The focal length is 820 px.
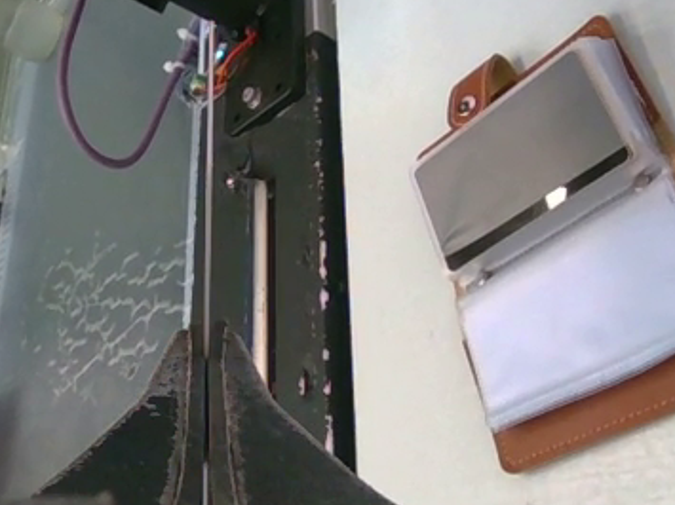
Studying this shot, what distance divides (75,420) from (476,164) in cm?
38.3

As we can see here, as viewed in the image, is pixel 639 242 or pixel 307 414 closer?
pixel 639 242

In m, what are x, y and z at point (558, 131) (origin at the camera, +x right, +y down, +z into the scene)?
(0.083, -0.046, 0.330)

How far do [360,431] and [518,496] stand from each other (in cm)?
8.8

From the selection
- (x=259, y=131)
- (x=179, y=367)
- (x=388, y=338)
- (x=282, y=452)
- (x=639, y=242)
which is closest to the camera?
(x=282, y=452)

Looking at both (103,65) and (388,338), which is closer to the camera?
(388,338)

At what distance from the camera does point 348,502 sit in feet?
0.248

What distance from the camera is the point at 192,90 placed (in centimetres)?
57.9

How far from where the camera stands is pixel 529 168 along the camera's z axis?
0.334 metres

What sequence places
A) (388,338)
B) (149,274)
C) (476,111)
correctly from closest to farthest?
(476,111)
(388,338)
(149,274)

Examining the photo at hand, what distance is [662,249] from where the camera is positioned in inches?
11.55

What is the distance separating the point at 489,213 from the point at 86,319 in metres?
0.388

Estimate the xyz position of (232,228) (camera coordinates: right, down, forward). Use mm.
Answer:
(-66, -15, 506)

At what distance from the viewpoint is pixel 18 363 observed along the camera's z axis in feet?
2.311

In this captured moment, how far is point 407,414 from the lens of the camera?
1.204 feet

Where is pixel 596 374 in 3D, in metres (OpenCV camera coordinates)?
(0.086, 0.042, 0.294)

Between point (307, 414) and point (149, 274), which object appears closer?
point (307, 414)

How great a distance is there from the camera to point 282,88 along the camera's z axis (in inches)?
19.69

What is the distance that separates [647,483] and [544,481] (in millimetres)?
38

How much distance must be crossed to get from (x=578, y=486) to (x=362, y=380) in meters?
0.119

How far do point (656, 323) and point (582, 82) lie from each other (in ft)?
0.320

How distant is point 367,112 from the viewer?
0.448 metres

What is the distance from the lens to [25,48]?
0.889 meters
